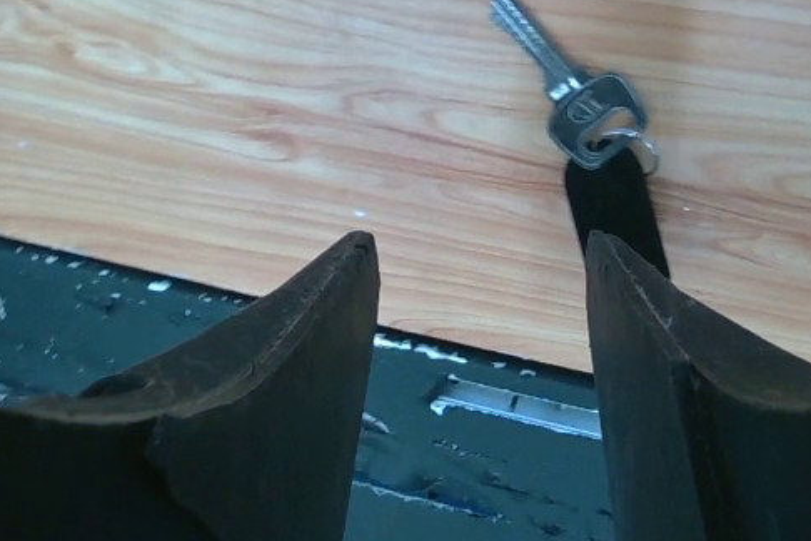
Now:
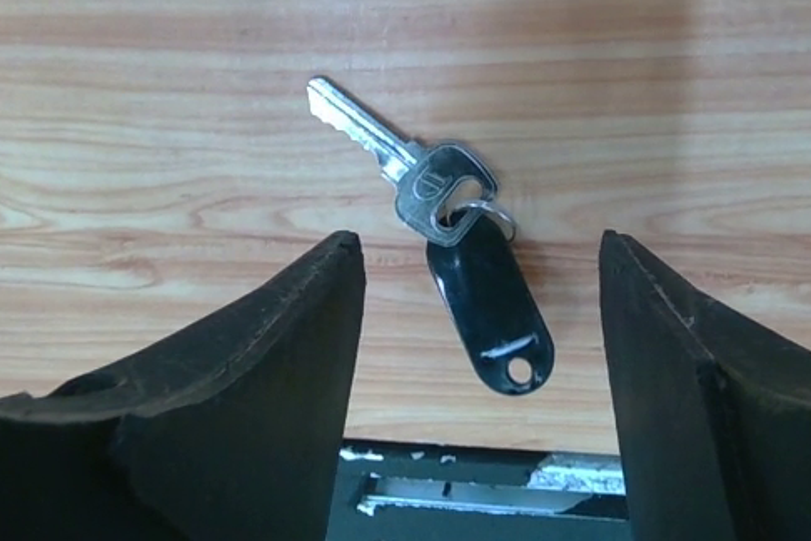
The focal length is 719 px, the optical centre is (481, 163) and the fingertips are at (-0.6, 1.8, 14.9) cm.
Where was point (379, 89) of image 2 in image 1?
[559, 11]
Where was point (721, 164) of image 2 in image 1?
out of view
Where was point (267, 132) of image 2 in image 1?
[440, 33]
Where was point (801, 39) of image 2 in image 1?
out of view
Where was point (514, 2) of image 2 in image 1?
out of view
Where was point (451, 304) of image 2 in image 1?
[576, 226]
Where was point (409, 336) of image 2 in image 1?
[525, 251]
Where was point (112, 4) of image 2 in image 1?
out of view
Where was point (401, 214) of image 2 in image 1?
[550, 132]
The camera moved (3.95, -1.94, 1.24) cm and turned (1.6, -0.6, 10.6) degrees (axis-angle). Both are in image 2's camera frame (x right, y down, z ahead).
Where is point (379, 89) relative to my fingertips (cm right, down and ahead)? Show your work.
Same point in image 1: (559, 11)
Lens distortion: small
Without the rotation = (559, 11) rotated by (-1.6, 0.6, -10.6) degrees = (539, 19)
Shift in x = 539 − 379 = 160 px
Pixels from centre = 539 − 481 = 58 px
Depth = (focal length × move right − pixels from centre × move ahead) / shift = (719 × 3.95 − 58 × 1.24) / 160 = (2840.05 − 71.92) / 160 = 2768.13 / 160 = 17.3 cm
Right of the camera = (x − centre x) × depth / focal length = (379 − 481) × 17.3 / 719 = -2.5 cm
Down from the camera = (y − centre y) × depth / focal length = (89 − 163) × 17.3 / 719 = -1.8 cm
From the fingertips = (right, down, depth) − fingertips = (-2.5, -1.8, 17.3) − (-0.6, 1.8, 14.9) = (-1.9, -3.6, 2.4) cm
Between the fingers? no
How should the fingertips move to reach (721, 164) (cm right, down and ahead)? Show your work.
Same point in image 1: out of view, so can't triangulate
Depth by eye ≈ 16.9 cm
Right of the camera = (x − centre x) × depth / focal length = (721 − 481) × 16.9 / 719 = 5.6 cm
Down from the camera = (y − centre y) × depth / focal length = (164 − 163) × 16.9 / 719 = 0.0 cm
From the fingertips = (right, down, depth) − fingertips = (5.6, 0.0, 16.9) − (-0.6, 1.8, 14.9) = (6.2, -1.8, 2.0) cm
Between the fingers? no
